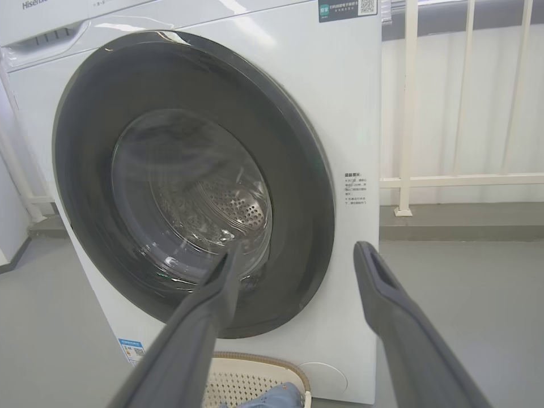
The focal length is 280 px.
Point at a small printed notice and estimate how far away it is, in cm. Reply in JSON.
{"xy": [355, 180], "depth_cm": 36.5}
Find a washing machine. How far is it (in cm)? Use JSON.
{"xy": [198, 101], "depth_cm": 34.6}
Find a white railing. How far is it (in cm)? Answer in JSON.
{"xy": [405, 182], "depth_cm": 114.1}
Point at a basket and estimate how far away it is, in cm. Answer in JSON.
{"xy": [243, 374], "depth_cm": 52.6}
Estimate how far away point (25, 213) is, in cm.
152.7
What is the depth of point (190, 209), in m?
0.488
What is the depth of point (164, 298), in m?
0.487
